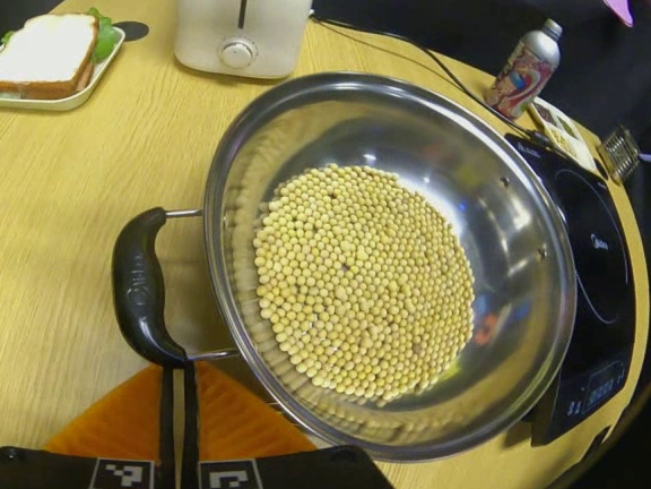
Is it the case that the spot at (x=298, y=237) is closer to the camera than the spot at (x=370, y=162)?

Yes.

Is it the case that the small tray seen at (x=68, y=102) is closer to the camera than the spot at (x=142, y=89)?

Yes.

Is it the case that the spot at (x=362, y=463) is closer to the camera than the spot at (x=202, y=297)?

Yes.

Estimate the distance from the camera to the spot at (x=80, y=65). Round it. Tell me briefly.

8 inches or so.

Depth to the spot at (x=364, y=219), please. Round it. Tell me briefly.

Approximately 10 inches.

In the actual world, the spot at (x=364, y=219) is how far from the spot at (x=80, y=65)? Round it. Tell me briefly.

Roughly 10 inches.

